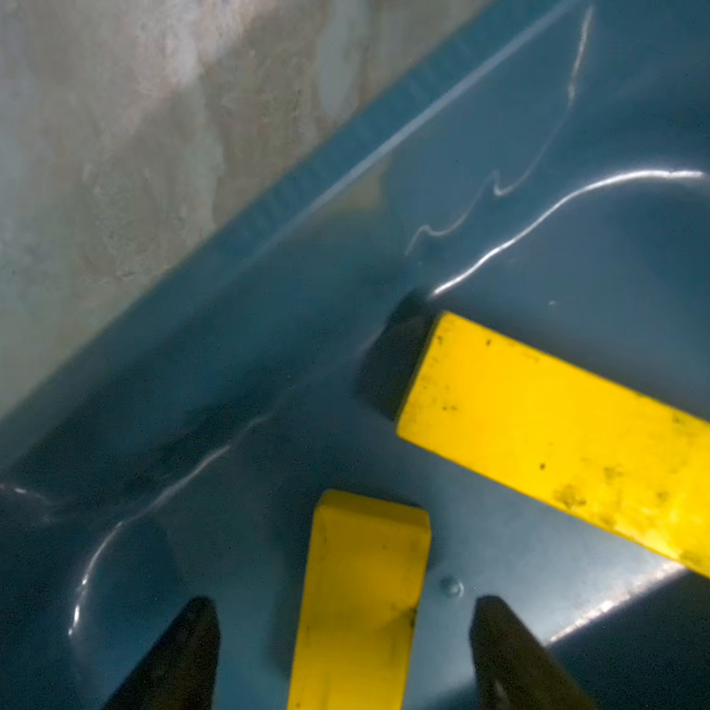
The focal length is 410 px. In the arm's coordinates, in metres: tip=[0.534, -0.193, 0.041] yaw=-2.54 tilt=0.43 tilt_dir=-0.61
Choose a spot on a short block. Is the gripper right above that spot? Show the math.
Short block: pixel (358, 614)
Where the gripper would land: (349, 591)
Offset right in the image ≈ 0.002 m
Offset up in the image ≈ -0.005 m
Image right, in the arm's axes = (cos(yaw), sin(yaw)) = (cos(-2.54), sin(-2.54)) = (-0.824, -0.566)
Image up, in the arm's axes = (-sin(yaw), cos(yaw)) = (0.566, -0.824)
Move = offset right · image right + offset up · image up = 0.002 · (-0.824, -0.566) + (-0.005) · (0.566, -0.824) = (-0.004, 0.003) m
New position = tip + move = (0.534, -0.193) + (-0.004, 0.003) = (0.530, -0.190) m
Length of the move = √((-0.004)² + 0.003²) = 0.005 m
Lined up (within 0.02 m)? 0.005 < 0.02, so yes
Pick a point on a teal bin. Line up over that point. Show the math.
Teal bin: pixel (688, 115)
Where the gripper would land: (349, 591)
Offset right in the image ≈ 0.068 m
Offset up in the image ≈ 0.098 m
Image right, in the arm's axes = (cos(yaw), sin(yaw)) = (cos(-2.54), sin(-2.54)) = (-0.824, -0.566)
Image up, in the arm's axes = (-sin(yaw), cos(yaw)) = (0.566, -0.824)
Move = offset right · image right + offset up · image up = 0.068 · (-0.824, -0.566) + 0.098 · (0.566, -0.824) = (-0.001, -0.119) m
New position = tip + move = (0.534, -0.193) + (-0.001, -0.119) = (0.533, -0.312) m
Length of the move = √((-0.001)² + (-0.119)²) = 0.119 m
Lined up to begin with (within 0.02 m)? 0.119 ≥ 0.02, so no
